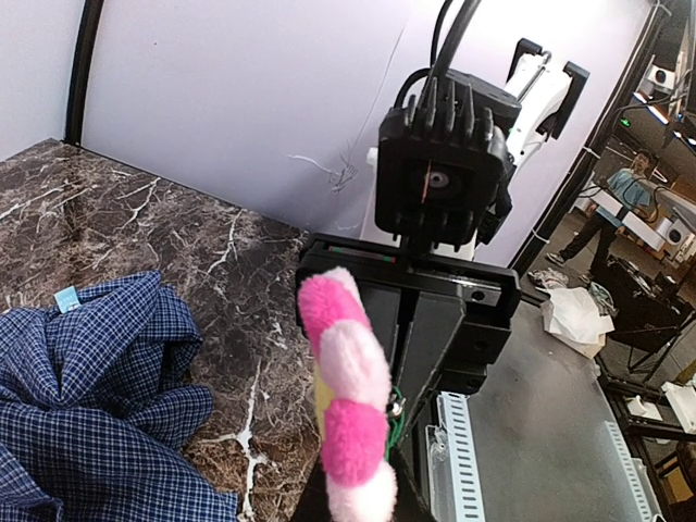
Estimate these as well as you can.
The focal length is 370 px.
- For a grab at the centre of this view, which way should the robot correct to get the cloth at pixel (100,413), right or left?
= left
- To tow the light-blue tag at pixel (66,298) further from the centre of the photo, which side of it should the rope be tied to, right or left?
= left
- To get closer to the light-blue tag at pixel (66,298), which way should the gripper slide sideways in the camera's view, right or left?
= left
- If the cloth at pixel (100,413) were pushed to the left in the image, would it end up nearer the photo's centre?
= no
